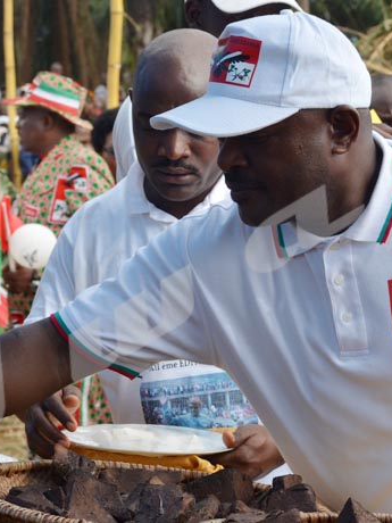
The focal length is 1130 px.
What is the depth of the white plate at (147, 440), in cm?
225.2
